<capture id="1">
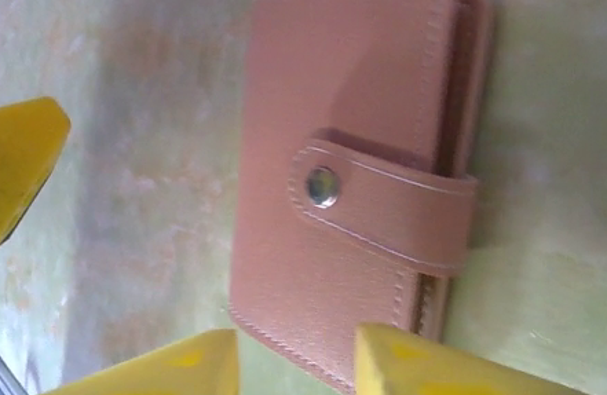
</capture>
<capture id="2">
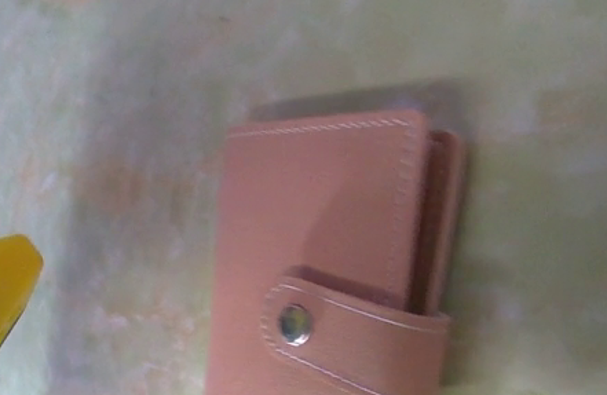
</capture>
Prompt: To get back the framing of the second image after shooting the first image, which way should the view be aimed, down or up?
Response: up

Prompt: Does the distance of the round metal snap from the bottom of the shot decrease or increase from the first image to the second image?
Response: decrease

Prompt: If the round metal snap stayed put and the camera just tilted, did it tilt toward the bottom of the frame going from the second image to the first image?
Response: yes

